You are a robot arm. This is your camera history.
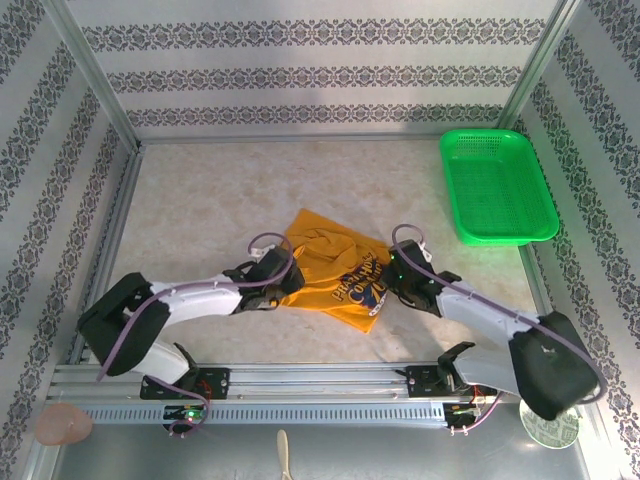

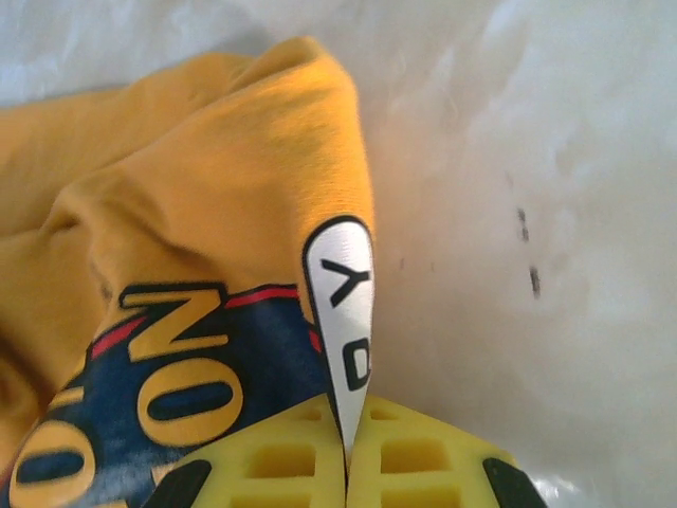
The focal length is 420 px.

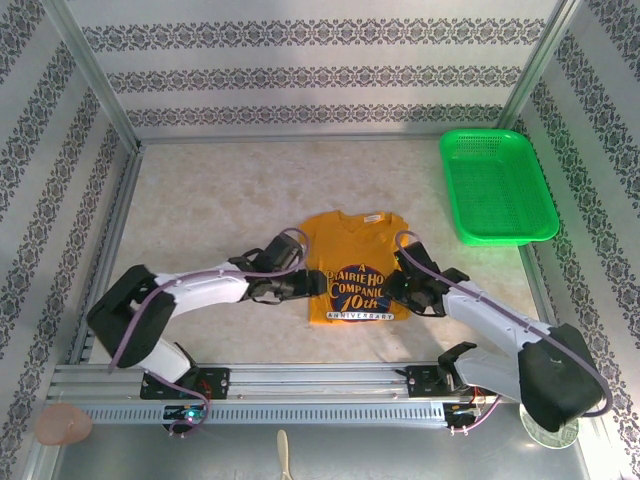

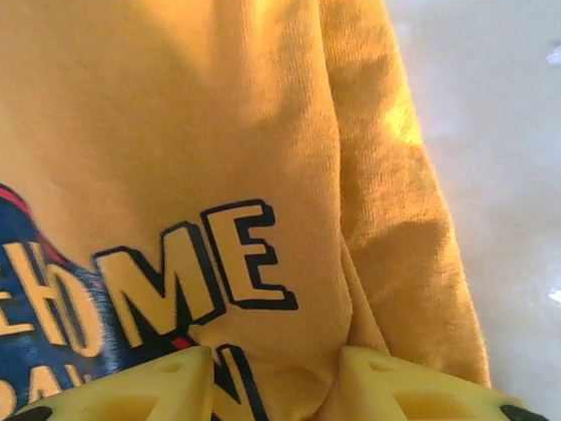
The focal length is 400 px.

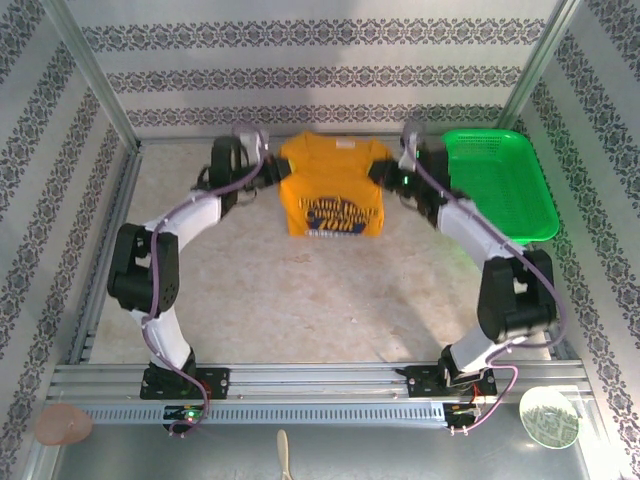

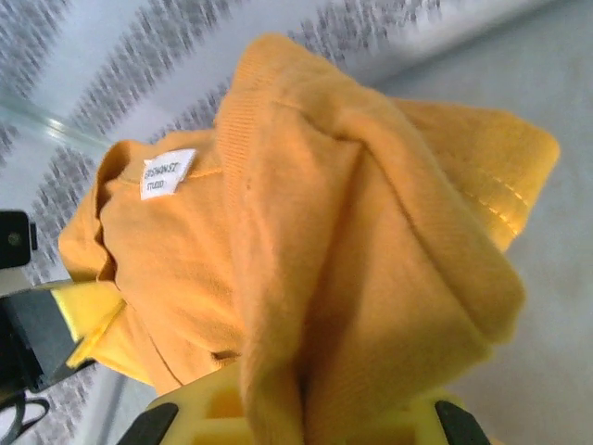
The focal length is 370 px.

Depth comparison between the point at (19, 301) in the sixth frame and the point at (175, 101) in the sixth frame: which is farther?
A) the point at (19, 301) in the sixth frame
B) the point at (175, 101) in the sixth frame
B) the point at (175, 101) in the sixth frame
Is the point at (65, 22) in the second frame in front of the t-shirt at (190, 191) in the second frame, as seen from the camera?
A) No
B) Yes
A) No
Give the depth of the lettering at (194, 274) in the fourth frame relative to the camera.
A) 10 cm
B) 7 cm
A) 10 cm
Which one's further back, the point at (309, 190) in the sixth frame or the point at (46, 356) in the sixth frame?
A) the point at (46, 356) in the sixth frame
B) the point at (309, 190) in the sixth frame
A) the point at (46, 356) in the sixth frame
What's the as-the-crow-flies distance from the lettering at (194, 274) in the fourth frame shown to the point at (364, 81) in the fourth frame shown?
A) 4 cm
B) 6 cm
B) 6 cm
